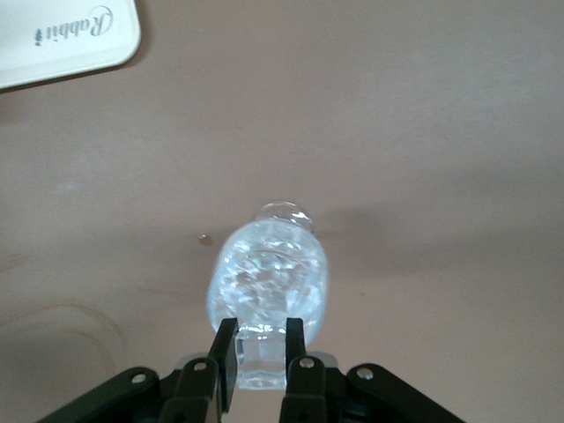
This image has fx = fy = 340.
range the surface at x=474, y=369 to the surface at x=155, y=152	44.0 cm
Euclidean the surface at x=96, y=113–the surface at x=61, y=103	4.1 cm
the surface at x=474, y=369 z distance from camera	39.1 cm
the surface at x=96, y=113 depth (from camera)	37.3 cm
range to the surface at x=423, y=142	36.0 cm
camera depth of the surface at x=61, y=103	37.4 cm
distance camera to the surface at x=486, y=260	37.3 cm
